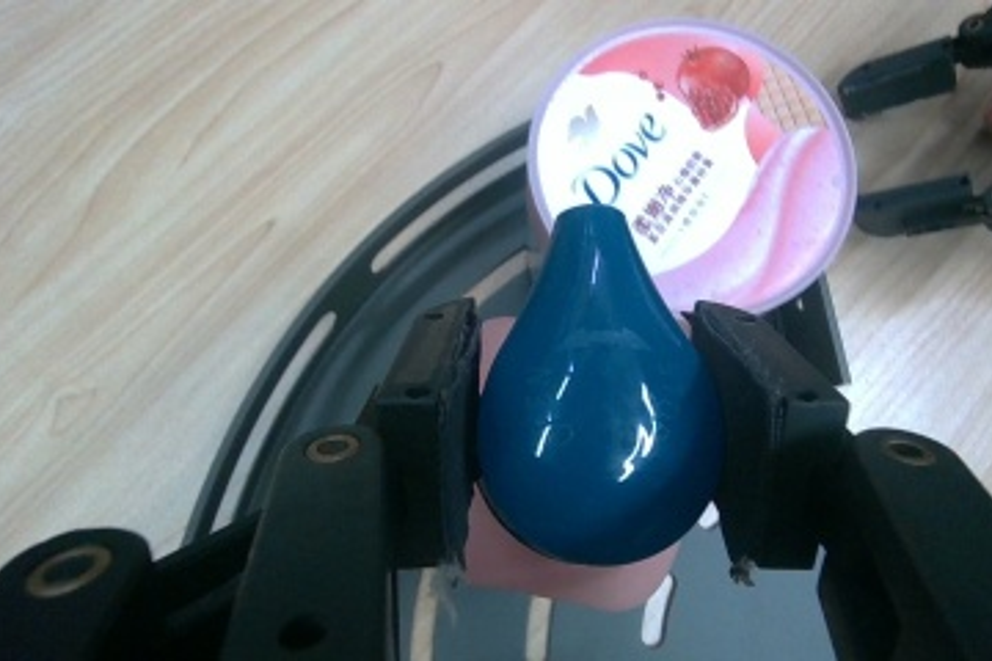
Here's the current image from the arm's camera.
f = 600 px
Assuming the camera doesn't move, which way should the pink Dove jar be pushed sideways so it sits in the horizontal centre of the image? left
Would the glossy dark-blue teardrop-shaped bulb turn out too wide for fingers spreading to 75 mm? no
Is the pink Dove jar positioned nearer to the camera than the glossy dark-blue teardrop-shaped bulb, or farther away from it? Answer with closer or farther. farther
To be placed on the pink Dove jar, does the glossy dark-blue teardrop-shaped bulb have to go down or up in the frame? up
